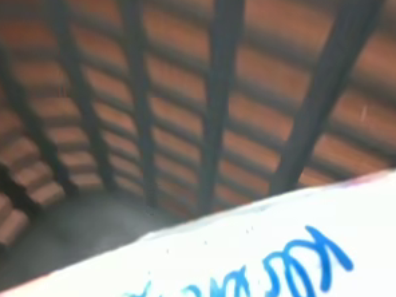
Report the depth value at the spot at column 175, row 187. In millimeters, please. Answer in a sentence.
From the lens, the spot at column 175, row 187 is about 225 mm away.
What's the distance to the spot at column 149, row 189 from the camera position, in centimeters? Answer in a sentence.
In camera coordinates, the spot at column 149, row 189 has a depth of 24.7 cm.
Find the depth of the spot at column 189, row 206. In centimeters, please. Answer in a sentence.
The spot at column 189, row 206 sits 23.4 cm from the camera.
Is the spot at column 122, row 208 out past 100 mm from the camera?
Yes
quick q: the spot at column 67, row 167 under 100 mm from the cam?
No
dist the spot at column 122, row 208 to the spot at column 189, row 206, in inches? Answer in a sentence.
The segment joining the spot at column 122, row 208 and the spot at column 189, row 206 has a length of 2.4 in.
